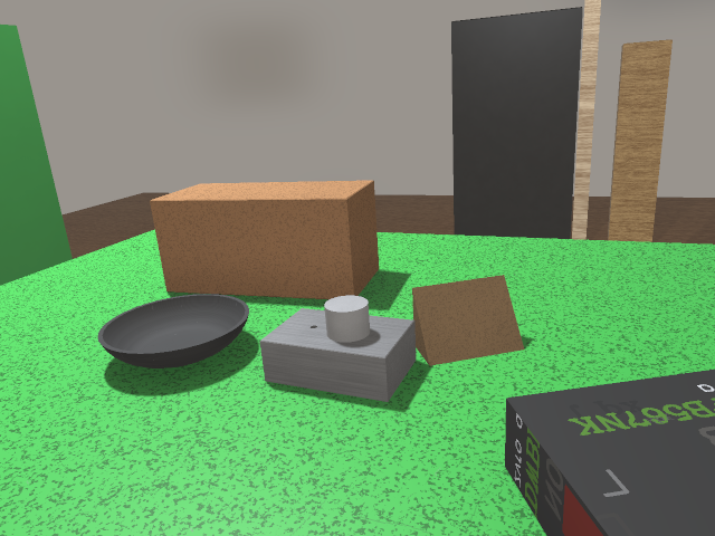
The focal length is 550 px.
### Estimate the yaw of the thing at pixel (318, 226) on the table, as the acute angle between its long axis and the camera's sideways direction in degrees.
17

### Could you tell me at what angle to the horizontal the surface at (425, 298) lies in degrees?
54

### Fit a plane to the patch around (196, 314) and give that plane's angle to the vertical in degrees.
46

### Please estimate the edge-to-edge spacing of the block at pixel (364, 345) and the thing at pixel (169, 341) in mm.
31

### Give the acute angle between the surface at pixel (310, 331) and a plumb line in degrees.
89

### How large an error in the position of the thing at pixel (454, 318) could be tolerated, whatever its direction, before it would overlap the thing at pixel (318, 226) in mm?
99

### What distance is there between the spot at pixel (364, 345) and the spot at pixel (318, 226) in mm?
157

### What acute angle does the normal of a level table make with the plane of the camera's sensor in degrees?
18

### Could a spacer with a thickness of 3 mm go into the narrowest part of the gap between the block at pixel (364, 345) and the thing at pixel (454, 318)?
Yes.

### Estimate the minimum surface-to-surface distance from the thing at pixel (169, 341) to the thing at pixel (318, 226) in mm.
57

